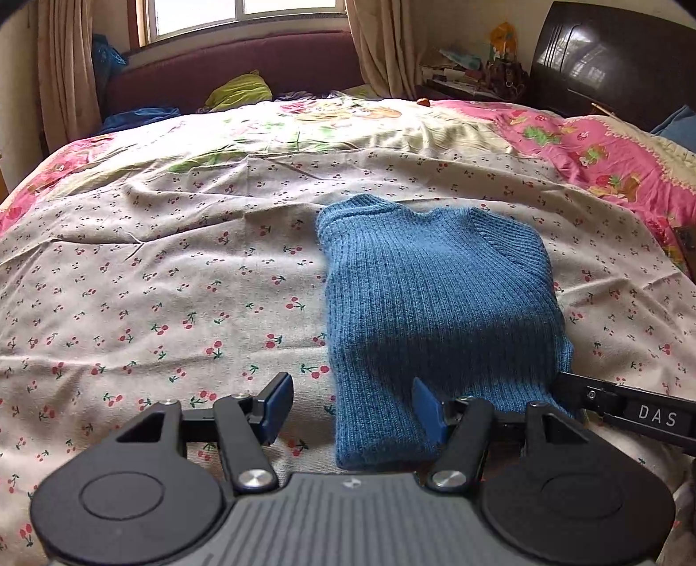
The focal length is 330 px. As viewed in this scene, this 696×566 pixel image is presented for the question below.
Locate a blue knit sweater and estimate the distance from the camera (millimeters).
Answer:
(438, 306), 195 millimeters

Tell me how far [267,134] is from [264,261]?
0.429m

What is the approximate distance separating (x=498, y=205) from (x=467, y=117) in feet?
1.633

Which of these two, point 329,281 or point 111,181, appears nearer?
point 329,281

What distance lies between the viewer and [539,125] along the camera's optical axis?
2.170 ft

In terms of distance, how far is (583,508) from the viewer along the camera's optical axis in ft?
0.127

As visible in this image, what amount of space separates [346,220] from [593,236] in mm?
352

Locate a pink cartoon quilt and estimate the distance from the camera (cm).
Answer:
(593, 142), 54.7 cm

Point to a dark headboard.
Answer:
(615, 54)

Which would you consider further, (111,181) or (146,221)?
(111,181)

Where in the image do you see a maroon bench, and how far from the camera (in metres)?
(238, 63), 1.550 metres

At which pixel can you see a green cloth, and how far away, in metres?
(238, 91), 1.510 metres

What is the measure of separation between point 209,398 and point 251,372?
1.31 inches

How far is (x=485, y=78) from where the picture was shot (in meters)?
1.289

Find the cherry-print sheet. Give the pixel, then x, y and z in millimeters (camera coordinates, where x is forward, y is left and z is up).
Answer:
(172, 306), at (259, 153, -19)

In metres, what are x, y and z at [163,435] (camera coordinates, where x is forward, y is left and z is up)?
(0.069, 0.048, -0.039)

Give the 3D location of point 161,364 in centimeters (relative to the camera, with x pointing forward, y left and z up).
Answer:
(21.2, 13.9, -5.9)

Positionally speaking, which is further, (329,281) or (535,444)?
(329,281)

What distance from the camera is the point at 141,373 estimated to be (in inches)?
8.08

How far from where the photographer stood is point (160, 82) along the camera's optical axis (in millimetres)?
1494

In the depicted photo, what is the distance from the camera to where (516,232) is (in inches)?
10.21

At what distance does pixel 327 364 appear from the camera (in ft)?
0.714

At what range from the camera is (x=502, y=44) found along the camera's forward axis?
1233mm
